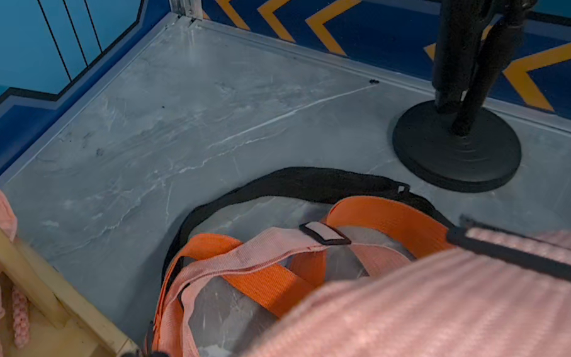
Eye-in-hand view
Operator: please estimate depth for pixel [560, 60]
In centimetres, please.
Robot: Around 60.0 centimetres
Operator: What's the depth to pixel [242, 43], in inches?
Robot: Around 25.7 inches
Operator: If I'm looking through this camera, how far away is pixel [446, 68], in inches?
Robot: Around 17.9 inches
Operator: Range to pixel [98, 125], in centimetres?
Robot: Around 54.6 centimetres
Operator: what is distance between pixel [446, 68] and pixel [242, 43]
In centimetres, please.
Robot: Around 30.2 centimetres
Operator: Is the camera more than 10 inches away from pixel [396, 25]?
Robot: Yes
